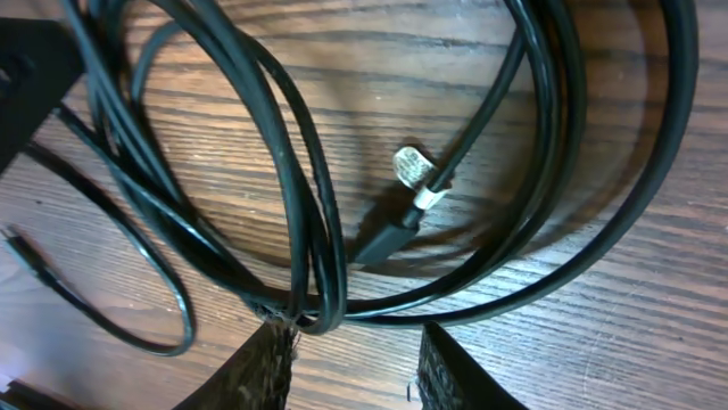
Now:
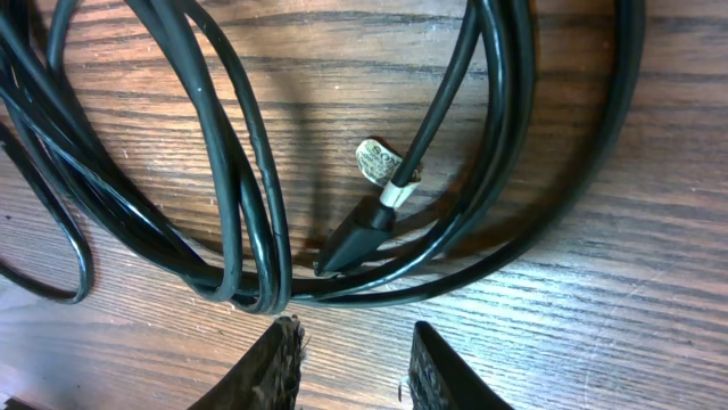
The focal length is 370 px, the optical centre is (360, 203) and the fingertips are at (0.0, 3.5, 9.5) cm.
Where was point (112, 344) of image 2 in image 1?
[127, 328]
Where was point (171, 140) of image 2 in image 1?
[213, 137]
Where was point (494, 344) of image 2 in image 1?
[503, 336]
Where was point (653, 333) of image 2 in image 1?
[649, 329]
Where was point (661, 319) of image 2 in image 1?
[657, 317]
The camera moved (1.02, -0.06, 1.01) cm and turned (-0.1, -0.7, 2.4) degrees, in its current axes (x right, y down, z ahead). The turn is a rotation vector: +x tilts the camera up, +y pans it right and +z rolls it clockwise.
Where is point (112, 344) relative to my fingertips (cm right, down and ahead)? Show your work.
In image 1: (127, 328)
Lens distortion: small
Corrected for the turn = (127, 328) rotated by (0.1, 0.7, -2.4) degrees = (139, 336)
Shift in x = 139 - 112 = 27 px
Pixels from centre = 139 - 360 = -221 px
Depth = (focal length * move right - pixels from centre * move ahead) / shift = (370 * 1.02 - (-221) * 1.01) / 27 = (377.4 - (-223.21)) / 27 = 600.61 / 27 = 22.2 cm
Right of the camera ≈ -15.1 cm
Down from the camera ≈ 8.6 cm
Offset = (right, down, depth) - fingertips = (-15.1, 8.6, 22.2) - (0.0, 3.5, 9.5) = (-15.1, 5.1, 12.7) cm
Would closing now pinch that exact spot? no
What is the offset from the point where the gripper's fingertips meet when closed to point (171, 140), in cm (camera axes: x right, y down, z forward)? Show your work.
In image 1: (213, 137)
Lens distortion: small
Corrected for the turn = (213, 137) rotated by (0.1, 0.7, -2.4) degrees = (216, 143)
Shift in x = 216 - 171 = 45 px
Pixels from centre = 216 - 360 = -144 px
Depth = (focal length * move right - pixels from centre * move ahead) / shift = (370 * 1.02 - (-144) * 1.01) / 45 = (377.4 - (-145.44)) / 45 = 522.84 / 45 = 11.6 cm
Right of the camera = (x - centre x) * depth / focal length = (171 - 360) * 11.6 / 370 = -5.9 cm
Down from the camera = (y - centre y) * depth / focal length = (140 - 203) * 11.6 / 370 = -2.0 cm
Offset = (right, down, depth) - fingertips = (-5.9, -2.0, 11.6) - (0.0, 3.5, 9.5) = (-5.9, -5.5, 2.1) cm
Would closing now pinch that exact spot? no
